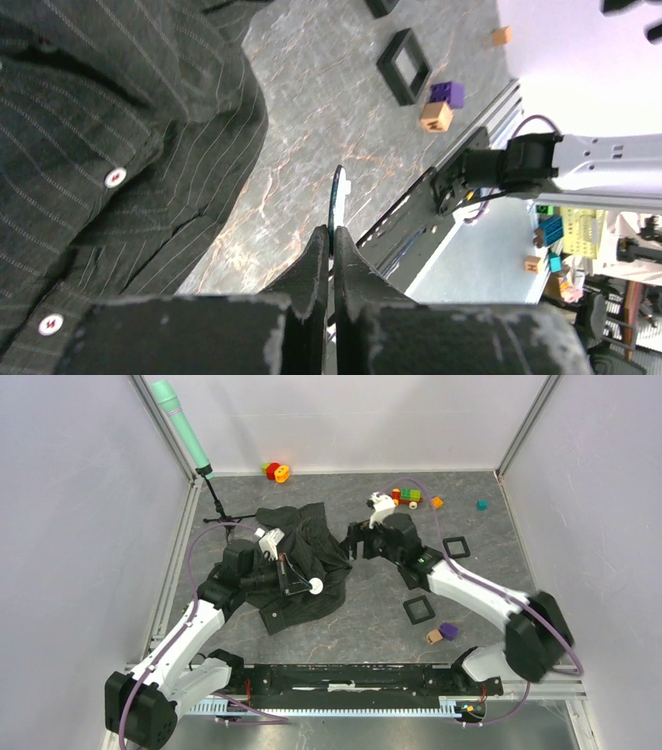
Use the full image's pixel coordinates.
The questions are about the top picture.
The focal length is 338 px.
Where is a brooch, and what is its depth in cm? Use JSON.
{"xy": [337, 198], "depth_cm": 14.1}
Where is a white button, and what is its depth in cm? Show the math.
Location: (114, 176)
Endpoints: (106, 186), (124, 168)
Span in pixels = √((124 − 106)² + (186 − 168)²) = 25 px
True span ≈ 1.3 cm
Distance from the camera = focal length × true span ÷ span in pixels = 338 × 1.3 ÷ 25 = 17.6 cm
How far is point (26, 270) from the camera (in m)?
0.155
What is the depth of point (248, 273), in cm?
30.5
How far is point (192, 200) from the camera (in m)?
0.260
